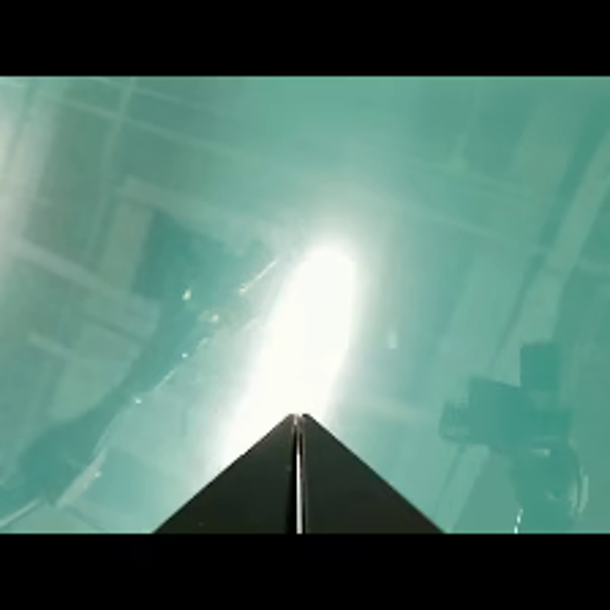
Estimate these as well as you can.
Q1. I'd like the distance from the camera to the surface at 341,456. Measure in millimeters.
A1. 136 mm

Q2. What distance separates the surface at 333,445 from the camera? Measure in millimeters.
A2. 143 mm

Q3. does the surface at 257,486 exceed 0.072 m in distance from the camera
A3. Yep

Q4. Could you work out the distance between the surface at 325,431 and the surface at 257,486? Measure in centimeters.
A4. 3.6 cm

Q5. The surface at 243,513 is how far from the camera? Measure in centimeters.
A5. 11.0 cm

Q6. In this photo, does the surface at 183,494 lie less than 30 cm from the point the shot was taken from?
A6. Nope

